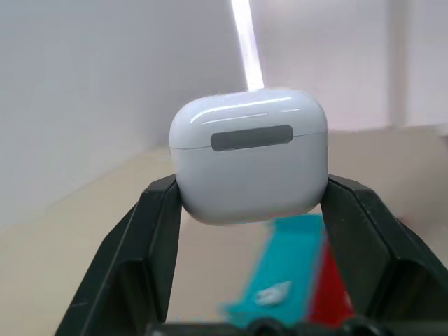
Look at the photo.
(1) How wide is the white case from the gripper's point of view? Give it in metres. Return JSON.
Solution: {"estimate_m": 0.047}
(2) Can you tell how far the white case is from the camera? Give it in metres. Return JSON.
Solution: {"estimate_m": 0.083}
